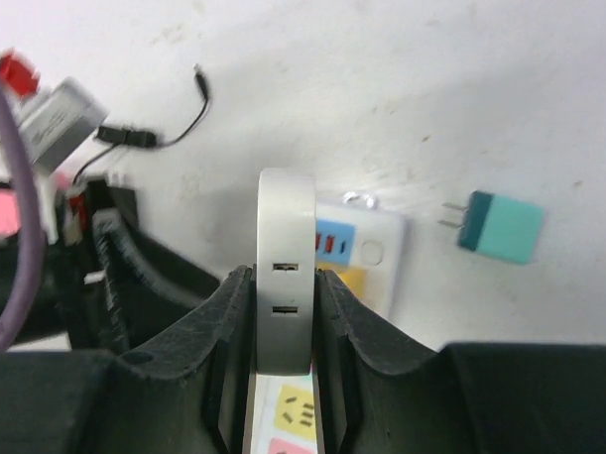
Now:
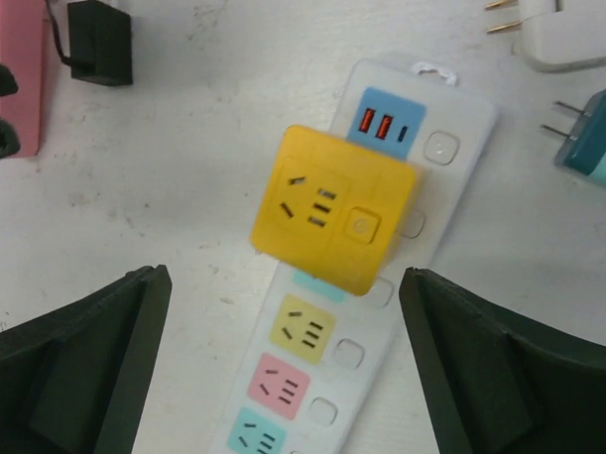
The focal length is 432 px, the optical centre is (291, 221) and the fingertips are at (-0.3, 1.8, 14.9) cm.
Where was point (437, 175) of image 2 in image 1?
[373, 273]
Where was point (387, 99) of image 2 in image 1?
[327, 225]
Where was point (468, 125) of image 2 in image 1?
[386, 233]
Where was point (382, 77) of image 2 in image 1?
[321, 209]
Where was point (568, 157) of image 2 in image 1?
[460, 240]
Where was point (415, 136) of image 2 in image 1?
[351, 247]
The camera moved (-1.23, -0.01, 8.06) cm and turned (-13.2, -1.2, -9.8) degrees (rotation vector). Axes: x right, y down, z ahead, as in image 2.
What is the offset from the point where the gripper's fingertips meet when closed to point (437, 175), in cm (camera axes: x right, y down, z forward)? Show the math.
In image 1: (373, 273)
Lens distortion: small
With the camera's turn undone = (373, 273) rotated by (13.2, 1.2, 9.8) degrees = (380, 188)
Parallax in x = 380 - 437 = -57 px
Pixels from centre = 380 - 291 = 89 px
Depth = (focal length · move right - pixels from centre · move ahead) / parallax = (432 · (-1.23) - 89 · 8.06) / (-57) = (-531.36 - 717.34) / (-57) = -1248.7 / (-57) = 21.9 cm
Right of the camera = (x - centre x) · depth / focal length = (437 - 291) · 21.9 / 432 = 7.4 cm
Down from the camera = (y - centre y) · depth / focal length = (175 - 221) · 21.9 / 432 = -2.3 cm
From the fingertips = (right, down, depth) - fingertips = (7.4, -2.3, 21.9) - (-0.3, 1.8, 14.9) = (7.7, -4.1, 7.0) cm
Is that point where the fingertips would close? no
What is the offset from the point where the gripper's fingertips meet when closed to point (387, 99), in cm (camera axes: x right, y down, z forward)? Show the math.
In image 1: (327, 225)
Lens distortion: small
With the camera's turn undone = (327, 225) rotated by (13.2, 1.2, 9.8) degrees = (344, 131)
Parallax in x = 344 - 387 = -43 px
Pixels from centre = 344 - 291 = 53 px
Depth = (focal length · move right - pixels from centre · move ahead) / parallax = (432 · (-1.23) - 53 · 8.06) / (-43) = (-531.36 - 427.18) / (-43) = -958.54 / (-43) = 22.3 cm
Right of the camera = (x - centre x) · depth / focal length = (387 - 291) · 22.3 / 432 = 5.0 cm
Down from the camera = (y - centre y) · depth / focal length = (99 - 221) · 22.3 / 432 = -6.3 cm
From the fingertips = (right, down, depth) - fingertips = (5.0, -6.3, 22.3) - (-0.3, 1.8, 14.9) = (5.3, -8.1, 7.4) cm
Is that point where the fingertips would close? no
